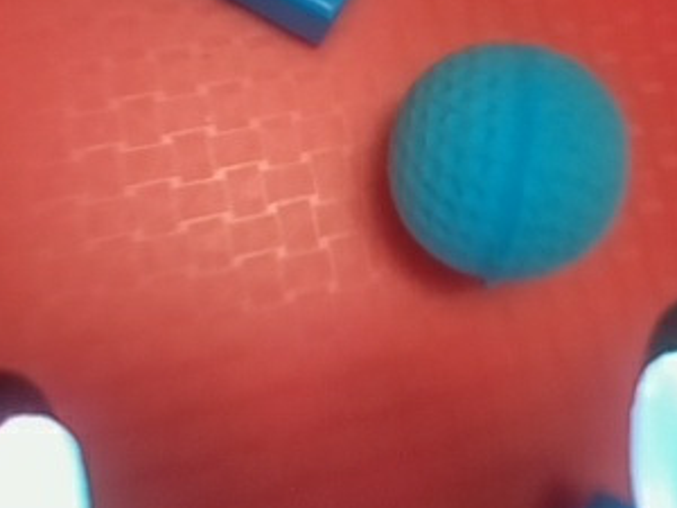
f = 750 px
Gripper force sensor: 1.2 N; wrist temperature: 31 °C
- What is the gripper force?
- 1.2 N
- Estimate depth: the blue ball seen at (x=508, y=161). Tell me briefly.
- Approximately 110 mm.
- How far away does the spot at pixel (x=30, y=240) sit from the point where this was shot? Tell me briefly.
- 133 mm, roughly.
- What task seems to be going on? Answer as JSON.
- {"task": "picking up the ball"}
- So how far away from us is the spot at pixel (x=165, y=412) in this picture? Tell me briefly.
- The spot at pixel (x=165, y=412) sits about 135 mm away.
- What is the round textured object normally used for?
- It is normally used for throwing, hitting or catching in games and practice.
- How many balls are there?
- One ball
